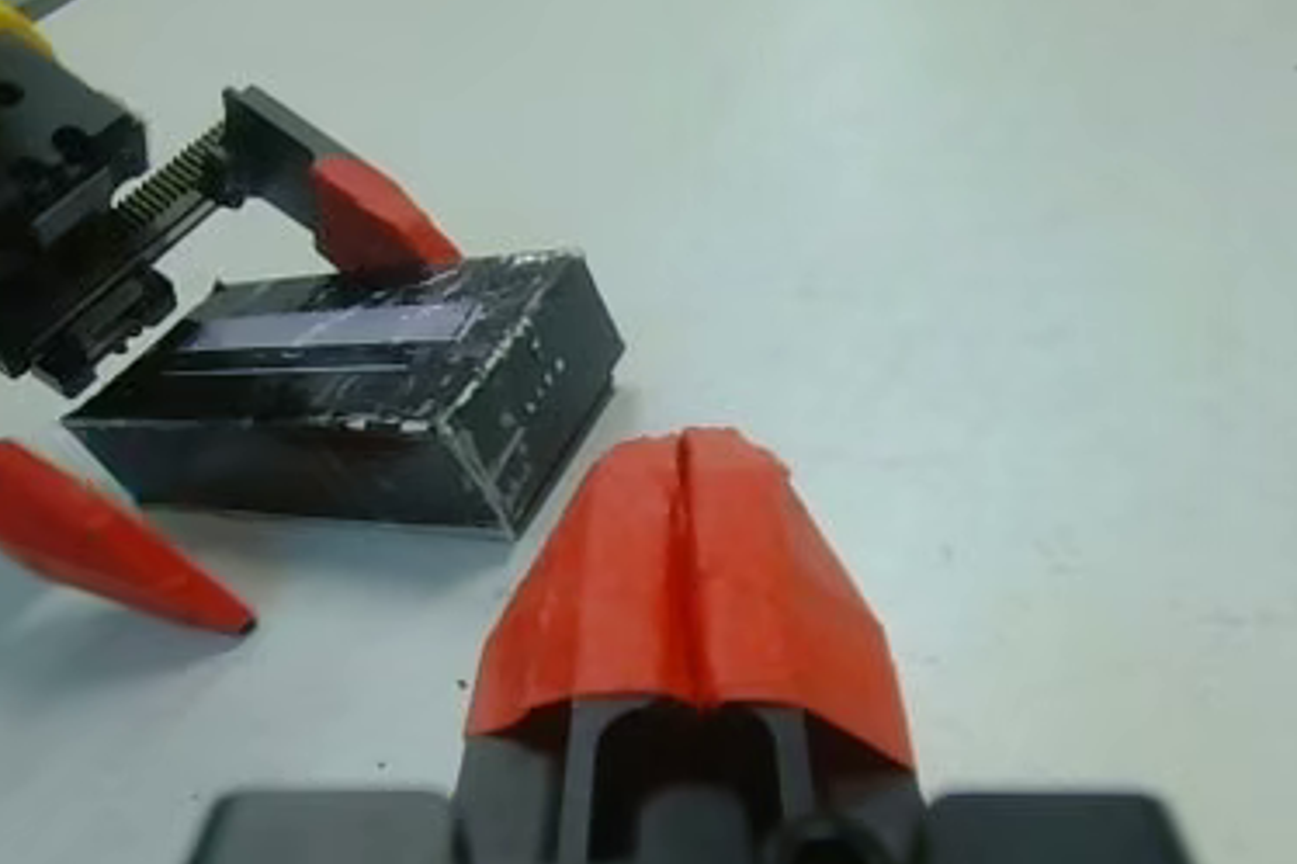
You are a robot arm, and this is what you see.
How long does the box located at (428, 400) measure from end to end (inches)? Format: JSON
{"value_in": 4.5}
Let me know the depth of the box located at (428, 400). Answer in inches. Format: JSON
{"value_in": 7.2}
